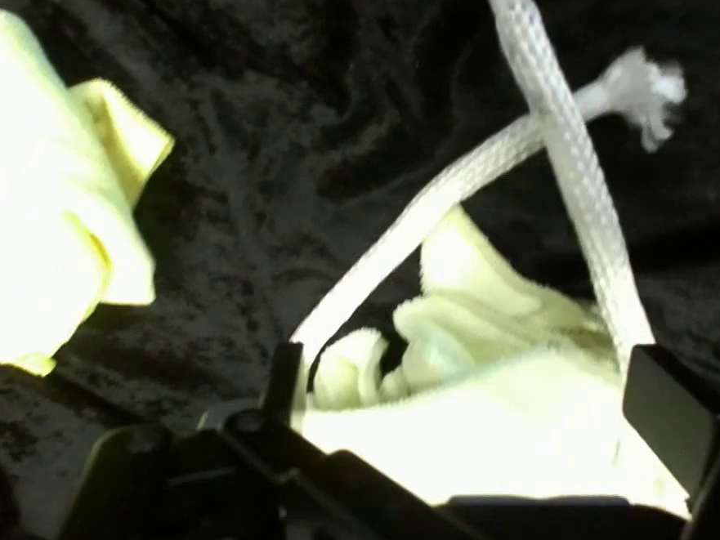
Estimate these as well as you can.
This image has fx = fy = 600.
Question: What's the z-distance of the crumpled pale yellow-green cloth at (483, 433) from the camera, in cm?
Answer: 21.6 centimetres

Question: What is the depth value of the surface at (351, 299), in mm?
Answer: 255 millimetres

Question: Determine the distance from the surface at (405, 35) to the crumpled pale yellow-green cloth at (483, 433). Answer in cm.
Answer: 14.4 centimetres

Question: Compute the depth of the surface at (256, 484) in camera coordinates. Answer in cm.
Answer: 10.3 centimetres

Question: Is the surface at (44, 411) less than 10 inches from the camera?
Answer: Nope

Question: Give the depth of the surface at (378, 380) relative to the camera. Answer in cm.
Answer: 25.0 centimetres

